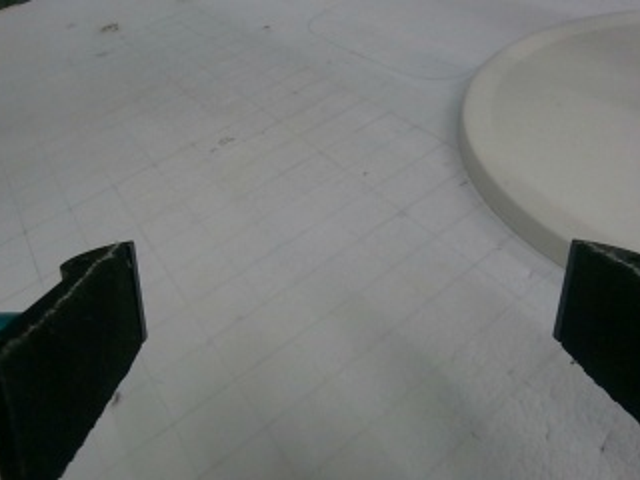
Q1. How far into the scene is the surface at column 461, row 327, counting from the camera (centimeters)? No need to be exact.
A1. 15 centimeters

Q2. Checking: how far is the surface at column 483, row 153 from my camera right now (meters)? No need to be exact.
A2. 0.19 meters

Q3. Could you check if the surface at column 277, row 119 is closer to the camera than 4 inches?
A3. nope

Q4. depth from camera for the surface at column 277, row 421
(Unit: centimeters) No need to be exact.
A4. 13 centimeters

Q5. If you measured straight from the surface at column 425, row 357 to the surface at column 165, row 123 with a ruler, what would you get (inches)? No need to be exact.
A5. 8 inches

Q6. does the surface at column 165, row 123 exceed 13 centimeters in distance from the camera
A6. yep

